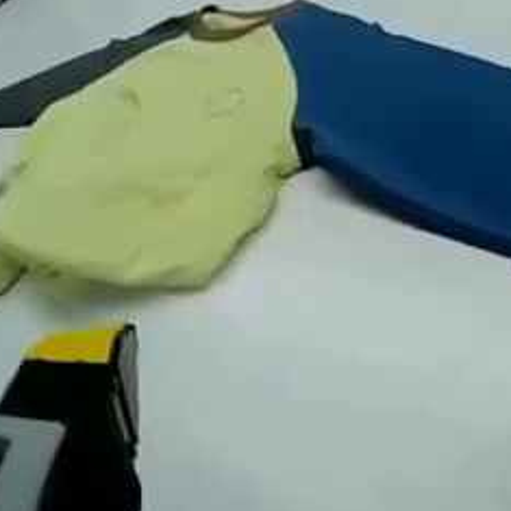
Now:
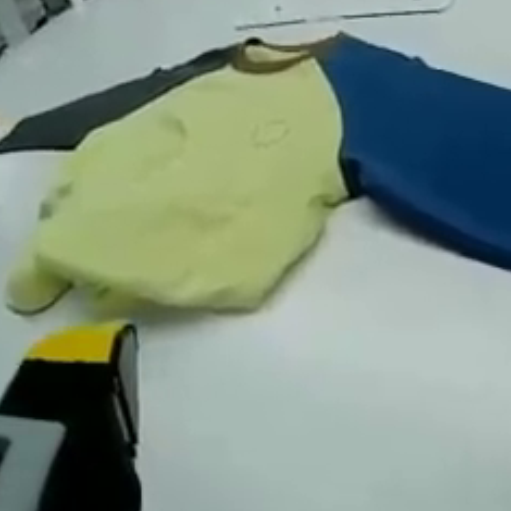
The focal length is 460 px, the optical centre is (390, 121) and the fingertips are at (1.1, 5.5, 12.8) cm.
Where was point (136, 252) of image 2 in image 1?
[89, 231]
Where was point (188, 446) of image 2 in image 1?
[157, 429]
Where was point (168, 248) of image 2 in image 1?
[121, 226]
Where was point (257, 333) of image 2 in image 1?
[212, 311]
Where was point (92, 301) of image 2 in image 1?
[45, 283]
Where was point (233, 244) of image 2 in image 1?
[186, 219]
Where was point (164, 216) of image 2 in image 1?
[117, 192]
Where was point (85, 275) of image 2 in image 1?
[38, 257]
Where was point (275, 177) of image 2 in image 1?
[228, 148]
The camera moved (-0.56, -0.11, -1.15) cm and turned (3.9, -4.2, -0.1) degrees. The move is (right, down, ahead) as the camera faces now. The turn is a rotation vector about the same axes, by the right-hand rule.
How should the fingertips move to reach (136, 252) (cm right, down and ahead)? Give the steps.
In image 1: (89, 231)
Lens distortion: too large to triangulate
Depth ≈ 22.3 cm
Right of the camera ≈ -14.3 cm
Down from the camera ≈ 7.4 cm
Offset = (right, down, depth) − fingertips = (-14.3, 7.4, 22.3) − (1.1, 5.5, 12.8) = (-15.4, 1.9, 9.5) cm
Between the fingers? no
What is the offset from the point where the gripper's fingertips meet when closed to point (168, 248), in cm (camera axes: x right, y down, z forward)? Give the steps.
In image 1: (121, 226)
Lens distortion: too large to triangulate
Depth ≈ 23.2 cm
Right of the camera ≈ -12.6 cm
Down from the camera ≈ 7.2 cm
Offset = (right, down, depth) − fingertips = (-12.6, 7.2, 23.2) − (1.1, 5.5, 12.8) = (-13.7, 1.7, 10.4) cm
Between the fingers? no
